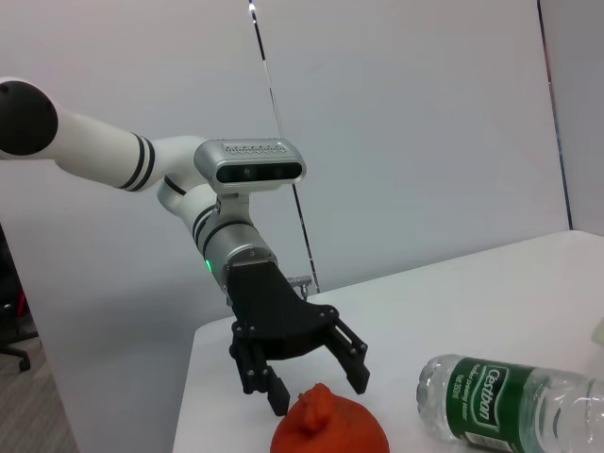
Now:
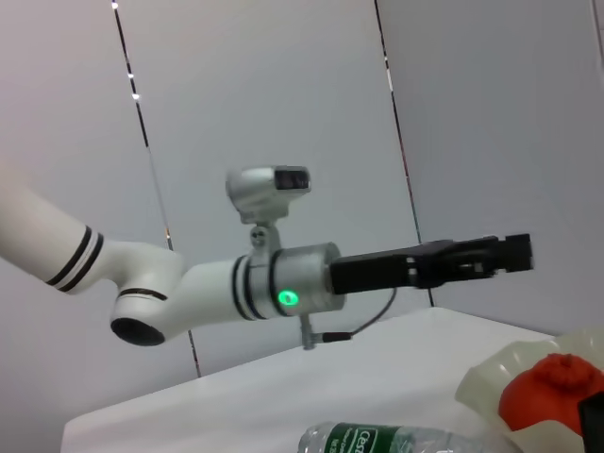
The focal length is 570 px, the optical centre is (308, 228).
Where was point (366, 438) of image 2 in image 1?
[495, 377]
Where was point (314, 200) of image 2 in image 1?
[440, 112]
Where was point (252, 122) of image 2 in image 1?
[373, 25]
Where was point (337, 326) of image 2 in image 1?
[457, 247]
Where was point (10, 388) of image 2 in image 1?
[145, 294]
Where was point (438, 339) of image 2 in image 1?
[576, 266]
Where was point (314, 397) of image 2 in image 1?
[434, 322]
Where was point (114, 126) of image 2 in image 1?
[231, 37]
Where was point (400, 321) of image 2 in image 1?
[531, 244]
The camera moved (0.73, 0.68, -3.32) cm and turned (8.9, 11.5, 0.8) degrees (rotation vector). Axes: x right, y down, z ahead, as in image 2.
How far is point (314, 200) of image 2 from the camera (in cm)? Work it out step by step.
Same point in image 1: (440, 112)
Lens distortion: small
Without the rotation = (440, 112) rotated by (-8.9, -11.5, -0.8) degrees = (321, 203)
Parallax in x = 321 - 314 = 7 px, too small to triangulate
Depth ≈ 89.7 cm
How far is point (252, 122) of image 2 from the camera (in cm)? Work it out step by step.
Same point in image 1: (373, 25)
Lens distortion: small
Without the rotation = (373, 25) rotated by (-8.9, -11.5, -0.8) degrees = (256, 121)
Parallax in x = 256 - 252 = 4 px, too small to triangulate
Depth ≈ 85.9 cm
